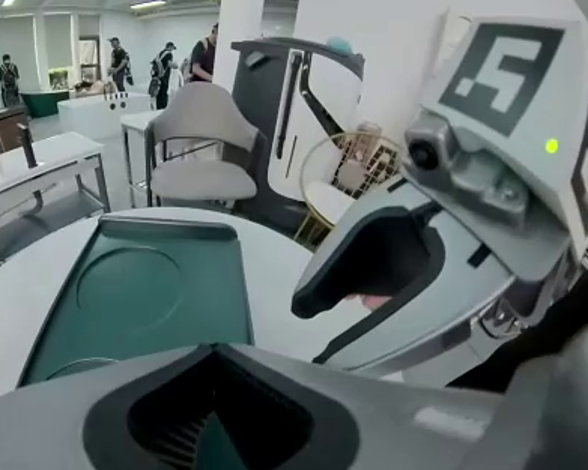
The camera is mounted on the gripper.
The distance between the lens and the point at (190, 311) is 14.1 cm.
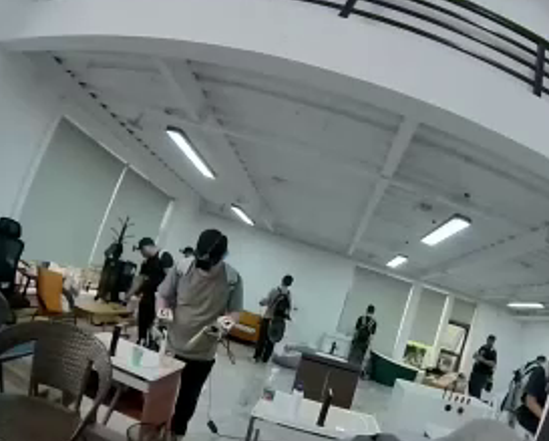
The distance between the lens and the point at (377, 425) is 142.8 cm.
